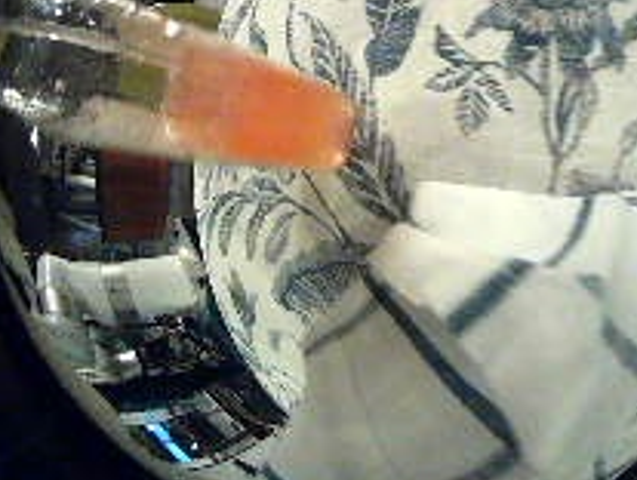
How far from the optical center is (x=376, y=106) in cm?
8.3

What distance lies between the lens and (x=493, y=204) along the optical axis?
0.052 m

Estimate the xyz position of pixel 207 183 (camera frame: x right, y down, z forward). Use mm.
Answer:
(-93, -39, 192)

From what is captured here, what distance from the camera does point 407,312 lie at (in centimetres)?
6.7

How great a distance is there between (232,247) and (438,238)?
16.1cm

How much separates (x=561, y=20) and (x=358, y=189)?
0.111m

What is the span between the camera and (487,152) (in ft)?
0.202

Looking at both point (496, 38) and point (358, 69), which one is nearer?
point (496, 38)

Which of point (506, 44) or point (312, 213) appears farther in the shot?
point (312, 213)

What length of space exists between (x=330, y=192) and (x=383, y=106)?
0.047 meters

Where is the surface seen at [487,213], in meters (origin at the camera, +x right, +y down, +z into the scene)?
(0.045, -0.003, 0.053)

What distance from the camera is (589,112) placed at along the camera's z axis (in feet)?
0.109

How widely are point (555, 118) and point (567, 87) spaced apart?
0.042 feet

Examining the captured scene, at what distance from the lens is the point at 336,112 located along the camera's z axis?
0.270 feet

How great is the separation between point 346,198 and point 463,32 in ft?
0.289

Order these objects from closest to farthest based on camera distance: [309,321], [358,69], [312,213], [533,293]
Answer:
1. [533,293]
2. [358,69]
3. [312,213]
4. [309,321]

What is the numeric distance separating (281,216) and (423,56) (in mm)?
110

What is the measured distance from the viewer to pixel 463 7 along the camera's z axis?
0.045m

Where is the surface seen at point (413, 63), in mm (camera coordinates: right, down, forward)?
(35, -67, 67)

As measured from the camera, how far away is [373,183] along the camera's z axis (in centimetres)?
9.5

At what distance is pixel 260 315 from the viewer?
0.182 m

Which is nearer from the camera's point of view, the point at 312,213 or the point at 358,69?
the point at 358,69

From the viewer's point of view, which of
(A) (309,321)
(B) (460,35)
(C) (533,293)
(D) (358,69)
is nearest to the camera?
(C) (533,293)
